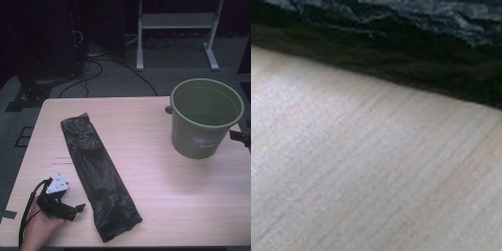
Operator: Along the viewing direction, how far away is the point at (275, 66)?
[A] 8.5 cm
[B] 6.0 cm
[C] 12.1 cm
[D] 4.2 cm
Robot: C
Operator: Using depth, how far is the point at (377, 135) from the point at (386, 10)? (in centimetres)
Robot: 2.7 cm.
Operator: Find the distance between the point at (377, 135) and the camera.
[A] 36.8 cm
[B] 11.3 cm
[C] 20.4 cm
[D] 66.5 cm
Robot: B
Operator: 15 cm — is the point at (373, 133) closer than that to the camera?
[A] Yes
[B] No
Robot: A
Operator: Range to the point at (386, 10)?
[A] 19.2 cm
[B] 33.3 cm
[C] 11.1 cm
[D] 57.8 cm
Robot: C
